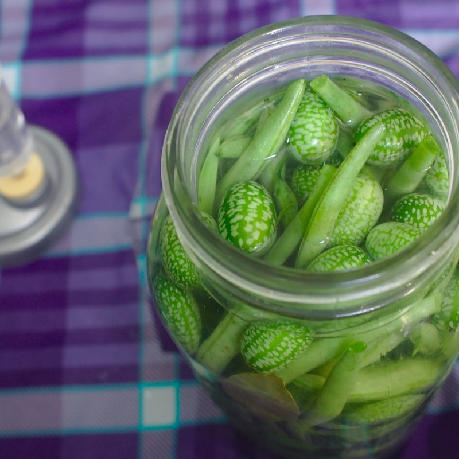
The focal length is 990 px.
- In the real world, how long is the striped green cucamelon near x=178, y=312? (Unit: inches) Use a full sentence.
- Physically, the striped green cucamelon near x=178, y=312 is about 1.1 inches in length.
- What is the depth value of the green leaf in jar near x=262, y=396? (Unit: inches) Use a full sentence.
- In this image, the depth of the green leaf in jar near x=262, y=396 is roughly 12.8 inches.
